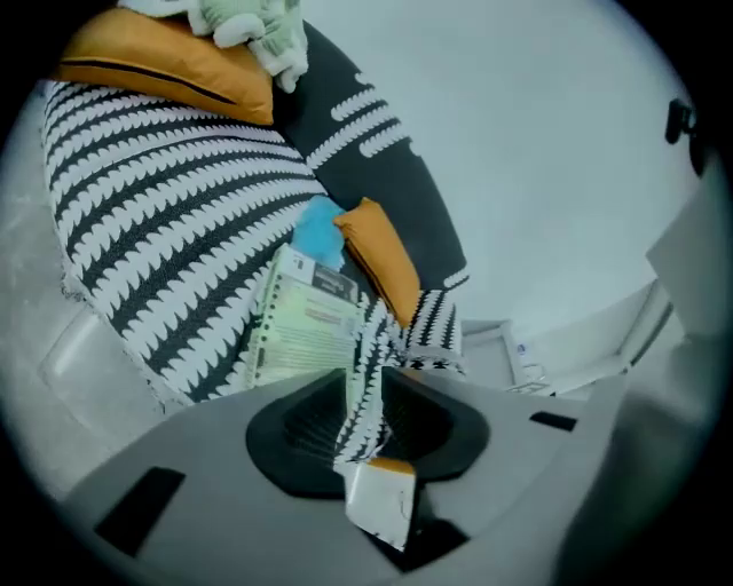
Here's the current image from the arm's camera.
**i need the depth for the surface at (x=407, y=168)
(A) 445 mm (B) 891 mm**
(A) 445 mm

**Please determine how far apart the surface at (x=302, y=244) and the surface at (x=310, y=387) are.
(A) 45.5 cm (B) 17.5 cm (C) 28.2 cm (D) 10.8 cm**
(C) 28.2 cm

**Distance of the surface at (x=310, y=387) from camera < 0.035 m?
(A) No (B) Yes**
(A) No

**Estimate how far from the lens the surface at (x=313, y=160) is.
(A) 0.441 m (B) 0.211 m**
(A) 0.441 m

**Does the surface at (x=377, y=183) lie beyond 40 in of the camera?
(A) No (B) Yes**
(A) No

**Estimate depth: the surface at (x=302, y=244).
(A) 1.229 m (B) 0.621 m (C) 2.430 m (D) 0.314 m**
(D) 0.314 m

